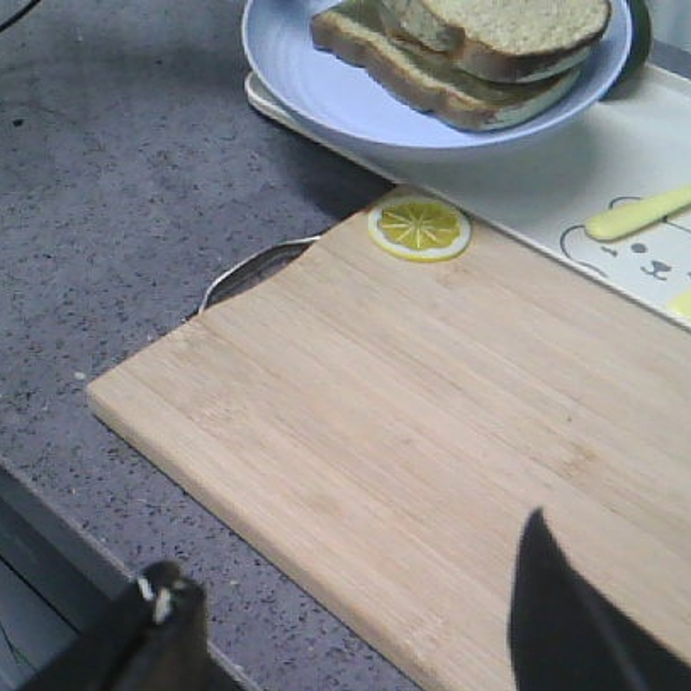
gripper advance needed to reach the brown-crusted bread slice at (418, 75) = 16.9 in
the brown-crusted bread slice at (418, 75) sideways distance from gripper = 1.7 in right
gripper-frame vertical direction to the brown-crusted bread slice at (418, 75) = up
